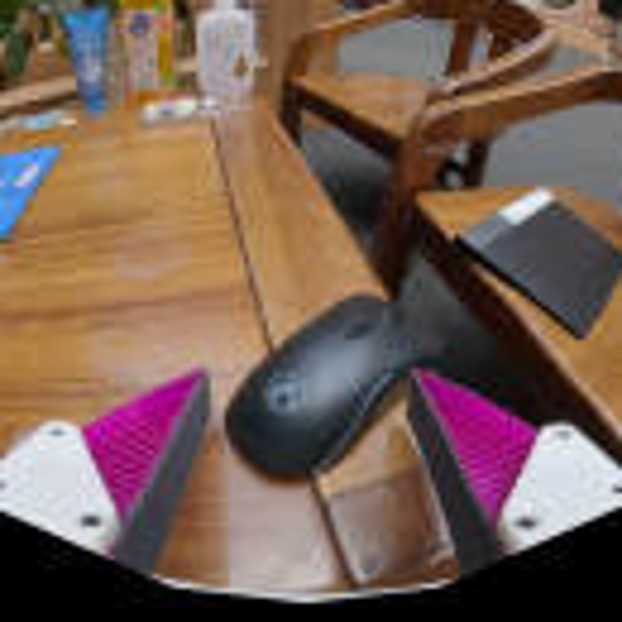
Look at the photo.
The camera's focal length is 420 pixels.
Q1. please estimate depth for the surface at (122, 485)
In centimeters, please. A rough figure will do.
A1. roughly 9 centimeters

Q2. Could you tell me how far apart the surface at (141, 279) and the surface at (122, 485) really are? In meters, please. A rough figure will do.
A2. roughly 0.21 meters

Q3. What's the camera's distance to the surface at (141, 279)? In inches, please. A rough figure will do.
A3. roughly 11 inches

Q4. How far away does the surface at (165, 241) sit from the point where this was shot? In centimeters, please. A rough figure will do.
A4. roughly 31 centimeters

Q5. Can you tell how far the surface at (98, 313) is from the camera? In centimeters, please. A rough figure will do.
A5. roughly 25 centimeters

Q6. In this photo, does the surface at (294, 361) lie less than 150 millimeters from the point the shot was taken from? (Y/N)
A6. N

